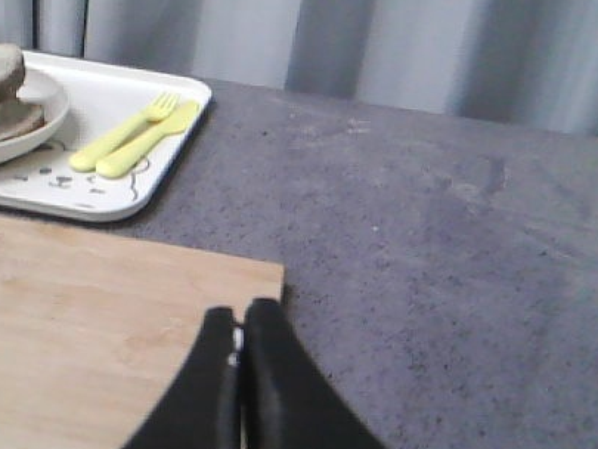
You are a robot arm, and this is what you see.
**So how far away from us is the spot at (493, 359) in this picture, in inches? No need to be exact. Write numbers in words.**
Seventeen inches

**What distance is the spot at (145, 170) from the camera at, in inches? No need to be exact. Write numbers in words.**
Twenty-one inches

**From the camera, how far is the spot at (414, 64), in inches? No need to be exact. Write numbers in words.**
Thirty inches

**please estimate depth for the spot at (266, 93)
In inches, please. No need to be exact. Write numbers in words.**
Twenty-nine inches

